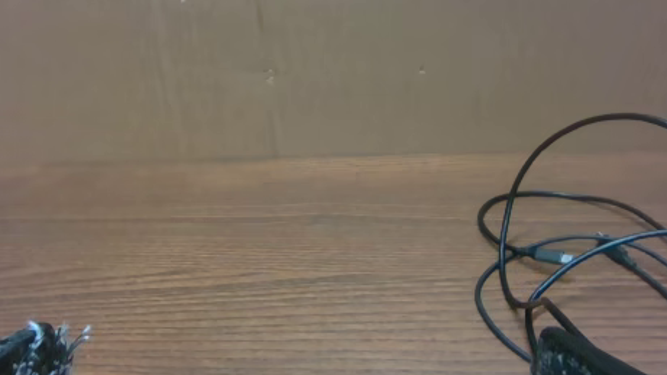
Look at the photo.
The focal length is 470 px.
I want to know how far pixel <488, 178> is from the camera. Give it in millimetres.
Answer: 554mm
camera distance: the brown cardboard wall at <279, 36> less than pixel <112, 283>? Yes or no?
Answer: No
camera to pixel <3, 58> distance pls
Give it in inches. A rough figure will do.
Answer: 25in
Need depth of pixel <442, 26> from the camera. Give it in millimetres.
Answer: 558mm
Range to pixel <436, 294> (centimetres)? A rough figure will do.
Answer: 38cm
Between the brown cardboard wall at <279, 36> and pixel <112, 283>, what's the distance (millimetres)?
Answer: 349mm
